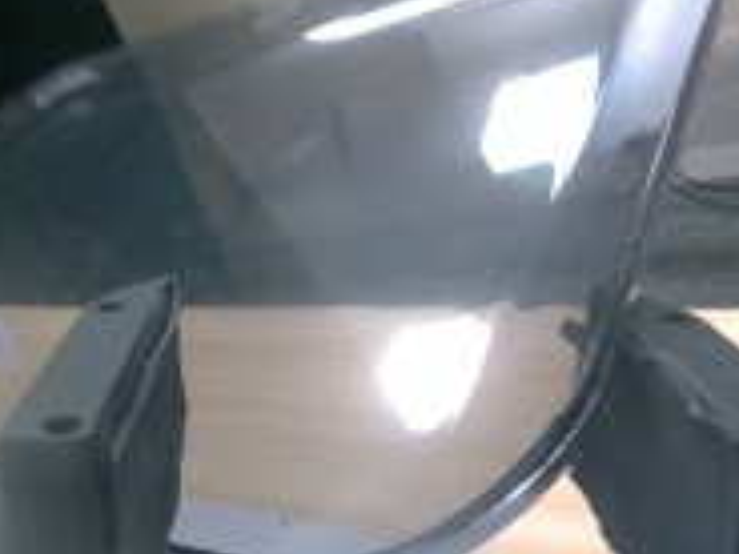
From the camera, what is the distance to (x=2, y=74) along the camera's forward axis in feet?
4.08

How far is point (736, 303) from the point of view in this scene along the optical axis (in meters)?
1.18

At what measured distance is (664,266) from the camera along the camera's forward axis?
1.29 metres

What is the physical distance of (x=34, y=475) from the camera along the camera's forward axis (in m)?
0.07

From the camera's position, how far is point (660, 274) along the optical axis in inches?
50.46

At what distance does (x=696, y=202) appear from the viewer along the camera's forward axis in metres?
1.36
